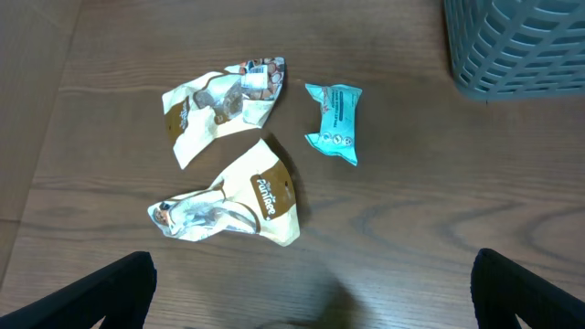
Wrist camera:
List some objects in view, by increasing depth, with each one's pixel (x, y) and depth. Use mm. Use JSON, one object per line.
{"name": "gray-blue plastic basket", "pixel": [500, 49], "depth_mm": 291}
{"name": "light blue wrapper", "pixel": [335, 137], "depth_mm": 405}
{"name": "white and brown wrapper", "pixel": [255, 194], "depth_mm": 425}
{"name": "white and brown wrapper", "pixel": [211, 106], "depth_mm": 469}

